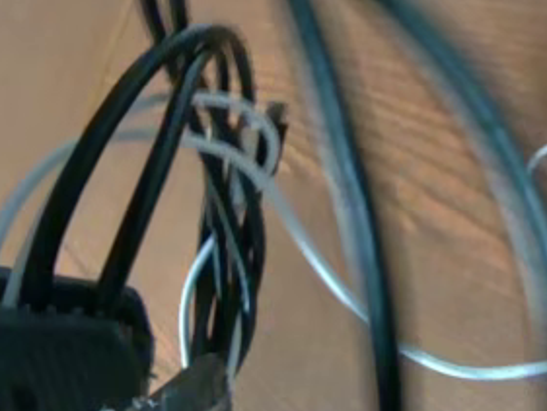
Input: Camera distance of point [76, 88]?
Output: 82.4 centimeters
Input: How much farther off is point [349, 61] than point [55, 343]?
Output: 33.2 centimeters
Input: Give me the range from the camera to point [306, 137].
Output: 46.1 centimeters
